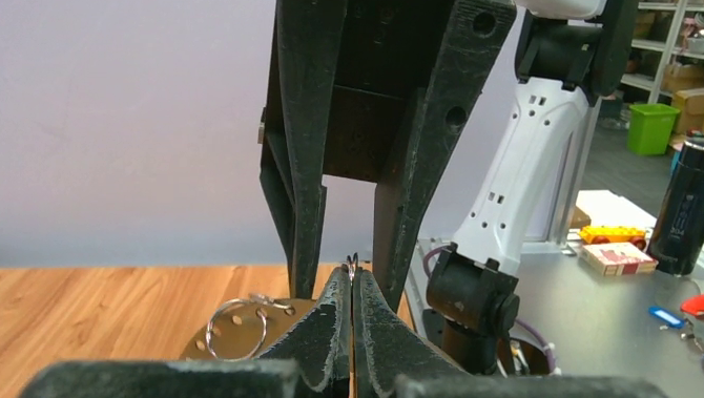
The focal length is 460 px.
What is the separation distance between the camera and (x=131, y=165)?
0.732m

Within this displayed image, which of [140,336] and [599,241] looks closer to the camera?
[140,336]

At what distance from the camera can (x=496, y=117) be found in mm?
735

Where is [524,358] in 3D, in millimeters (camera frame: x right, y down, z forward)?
(214, 198, 548)

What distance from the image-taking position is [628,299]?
2.153 feet

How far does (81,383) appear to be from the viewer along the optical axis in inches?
1.28

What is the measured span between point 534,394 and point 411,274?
0.693 m

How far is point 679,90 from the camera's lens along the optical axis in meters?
3.841

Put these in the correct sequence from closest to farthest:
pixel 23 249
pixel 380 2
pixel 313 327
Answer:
1. pixel 313 327
2. pixel 380 2
3. pixel 23 249

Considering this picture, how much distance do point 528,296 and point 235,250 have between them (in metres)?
0.490

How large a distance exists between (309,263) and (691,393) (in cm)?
55.5

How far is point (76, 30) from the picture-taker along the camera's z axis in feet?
2.137

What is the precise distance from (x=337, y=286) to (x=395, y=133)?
87 millimetres

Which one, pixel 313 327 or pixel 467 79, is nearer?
pixel 313 327

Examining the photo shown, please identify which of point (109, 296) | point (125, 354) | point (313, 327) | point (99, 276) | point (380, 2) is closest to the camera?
point (313, 327)

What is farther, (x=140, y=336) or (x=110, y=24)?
(x=110, y=24)

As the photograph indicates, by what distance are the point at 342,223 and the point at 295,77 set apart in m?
0.645

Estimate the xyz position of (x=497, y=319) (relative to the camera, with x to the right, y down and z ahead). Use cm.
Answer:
(14.7, 12.2, 45.0)

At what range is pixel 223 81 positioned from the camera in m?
0.692

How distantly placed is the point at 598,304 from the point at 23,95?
35.33 inches

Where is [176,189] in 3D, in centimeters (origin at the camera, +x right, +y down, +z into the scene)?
(-29.0, -1.5, 75.2)

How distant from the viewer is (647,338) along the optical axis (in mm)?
577

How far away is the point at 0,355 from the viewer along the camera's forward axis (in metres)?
0.535
